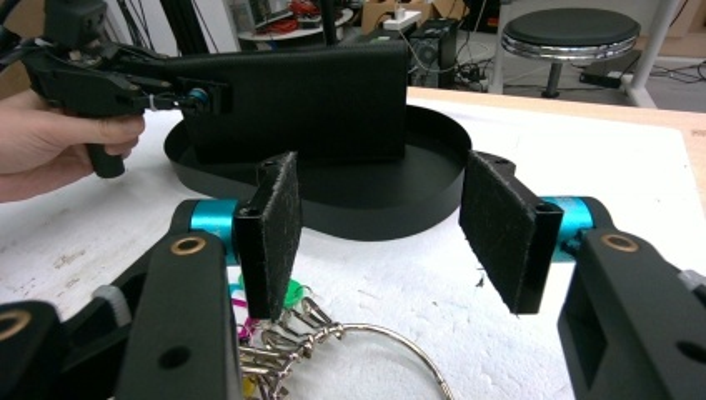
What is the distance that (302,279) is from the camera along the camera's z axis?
0.775 feet

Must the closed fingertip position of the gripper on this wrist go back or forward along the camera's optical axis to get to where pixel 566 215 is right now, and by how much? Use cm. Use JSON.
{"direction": "back", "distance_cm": 3.0}

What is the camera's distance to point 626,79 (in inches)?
64.33

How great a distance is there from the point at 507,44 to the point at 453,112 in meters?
0.730

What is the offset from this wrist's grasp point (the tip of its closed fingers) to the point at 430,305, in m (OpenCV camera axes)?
(0.036, 0.055, 0.097)

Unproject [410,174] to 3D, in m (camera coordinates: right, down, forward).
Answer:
(0.049, -0.022, 0.309)

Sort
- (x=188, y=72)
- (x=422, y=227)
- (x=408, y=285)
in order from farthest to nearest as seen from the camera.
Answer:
(x=188, y=72), (x=422, y=227), (x=408, y=285)

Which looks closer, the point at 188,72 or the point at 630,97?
the point at 188,72

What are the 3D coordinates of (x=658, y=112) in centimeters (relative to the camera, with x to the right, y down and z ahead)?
(31.5, -9.0, 37.0)

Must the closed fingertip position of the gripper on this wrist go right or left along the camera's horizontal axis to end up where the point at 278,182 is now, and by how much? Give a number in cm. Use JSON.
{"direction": "left", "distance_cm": 2.8}

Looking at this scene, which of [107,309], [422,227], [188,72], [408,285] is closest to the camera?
[107,309]

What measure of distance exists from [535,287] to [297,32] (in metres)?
3.044

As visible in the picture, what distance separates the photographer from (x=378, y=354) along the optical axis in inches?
7.50

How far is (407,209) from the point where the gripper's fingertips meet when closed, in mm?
127

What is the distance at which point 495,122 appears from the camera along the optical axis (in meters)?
0.361

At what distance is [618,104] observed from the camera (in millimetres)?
1596

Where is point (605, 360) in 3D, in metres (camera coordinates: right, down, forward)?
(0.042, 0.027, 0.060)

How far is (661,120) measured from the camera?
14.02 inches

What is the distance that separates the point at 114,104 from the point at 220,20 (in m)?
2.506

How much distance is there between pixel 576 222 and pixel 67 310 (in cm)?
29.4

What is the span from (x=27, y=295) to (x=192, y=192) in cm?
13.4

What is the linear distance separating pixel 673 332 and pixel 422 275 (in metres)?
0.177

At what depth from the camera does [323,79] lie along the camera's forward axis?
300 mm

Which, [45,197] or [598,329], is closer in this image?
[598,329]

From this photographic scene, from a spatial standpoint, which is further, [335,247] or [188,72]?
[188,72]

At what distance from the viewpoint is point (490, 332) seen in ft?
0.632

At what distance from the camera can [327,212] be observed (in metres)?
0.250
